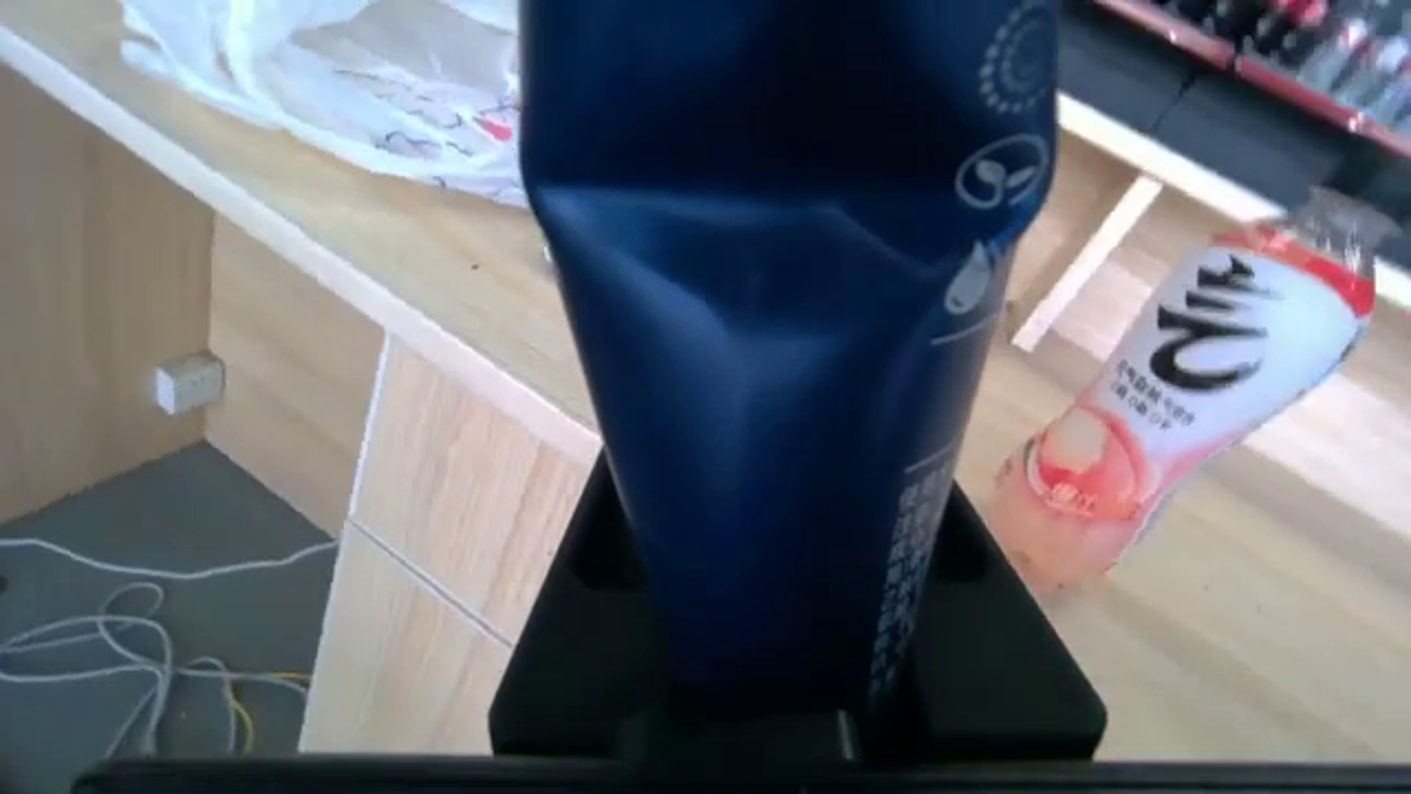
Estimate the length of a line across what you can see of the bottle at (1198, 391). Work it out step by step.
Real size ≈ 5.8 cm
Endpoints: (1136, 321), (1240, 438)
Size in the image = √((1240 − 1136)² + (438 − 321)²) = 157 px
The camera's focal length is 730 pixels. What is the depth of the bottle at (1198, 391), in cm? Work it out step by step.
Depth = focal length × real size ÷ size in the image = 730 × 5.8 ÷ 157 = 27.0 cm
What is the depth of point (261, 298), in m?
1.14
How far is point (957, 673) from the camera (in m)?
0.07
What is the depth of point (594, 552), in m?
0.09
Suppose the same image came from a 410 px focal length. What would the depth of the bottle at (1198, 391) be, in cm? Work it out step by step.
Depth = focal length × real size ÷ size in the image = 410 × 5.8 ÷ 157 = 15.1 cm
